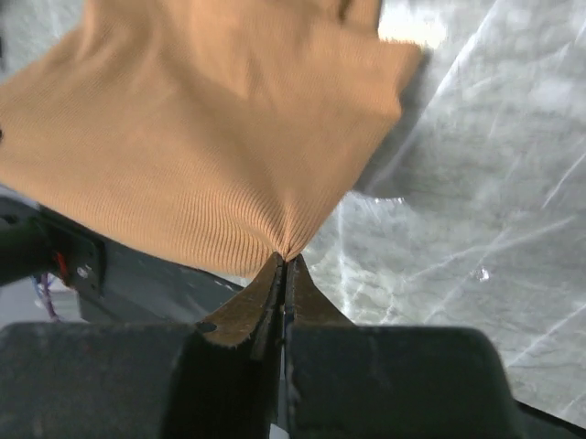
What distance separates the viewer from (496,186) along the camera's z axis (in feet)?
0.63

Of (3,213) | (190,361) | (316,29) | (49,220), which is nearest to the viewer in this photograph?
(190,361)

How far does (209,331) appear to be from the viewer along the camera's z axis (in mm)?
70

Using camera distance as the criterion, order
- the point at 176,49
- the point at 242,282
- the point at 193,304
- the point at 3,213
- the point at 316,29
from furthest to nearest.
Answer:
the point at 3,213
the point at 193,304
the point at 242,282
the point at 176,49
the point at 316,29

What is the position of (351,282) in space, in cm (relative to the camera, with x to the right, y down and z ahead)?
(3.5, 4.5, 24.8)

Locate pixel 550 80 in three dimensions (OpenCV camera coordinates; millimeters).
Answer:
(120, -65, 170)

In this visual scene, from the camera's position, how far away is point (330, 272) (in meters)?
0.25

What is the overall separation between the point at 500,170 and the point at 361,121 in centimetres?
7.9

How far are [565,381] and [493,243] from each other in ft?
0.29

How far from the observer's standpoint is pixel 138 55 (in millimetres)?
217

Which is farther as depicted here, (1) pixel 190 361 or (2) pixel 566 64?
(2) pixel 566 64

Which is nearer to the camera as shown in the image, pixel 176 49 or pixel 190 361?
pixel 190 361

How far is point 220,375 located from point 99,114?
0.19 metres

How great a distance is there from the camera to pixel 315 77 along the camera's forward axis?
0.647 ft

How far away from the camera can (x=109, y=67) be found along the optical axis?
20.8cm

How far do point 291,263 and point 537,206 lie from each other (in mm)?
140

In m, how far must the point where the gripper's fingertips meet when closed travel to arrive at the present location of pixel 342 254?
0.10

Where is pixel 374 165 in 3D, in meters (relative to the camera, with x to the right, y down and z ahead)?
(0.045, -0.032, 0.220)

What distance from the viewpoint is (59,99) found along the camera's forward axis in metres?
0.19

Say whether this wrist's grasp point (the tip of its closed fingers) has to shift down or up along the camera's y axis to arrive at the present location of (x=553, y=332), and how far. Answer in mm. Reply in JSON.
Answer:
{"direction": "down", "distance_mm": 45}

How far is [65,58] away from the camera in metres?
0.21

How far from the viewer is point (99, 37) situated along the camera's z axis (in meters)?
0.21

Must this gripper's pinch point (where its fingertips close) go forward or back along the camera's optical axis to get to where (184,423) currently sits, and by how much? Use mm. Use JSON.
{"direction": "back", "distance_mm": 115}

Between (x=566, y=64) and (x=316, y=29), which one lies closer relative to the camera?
(x=566, y=64)

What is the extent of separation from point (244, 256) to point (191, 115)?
0.09 metres

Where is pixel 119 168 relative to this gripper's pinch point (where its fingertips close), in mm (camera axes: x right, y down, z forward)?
(-78, -41, 15)

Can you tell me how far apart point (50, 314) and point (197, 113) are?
1.390 ft
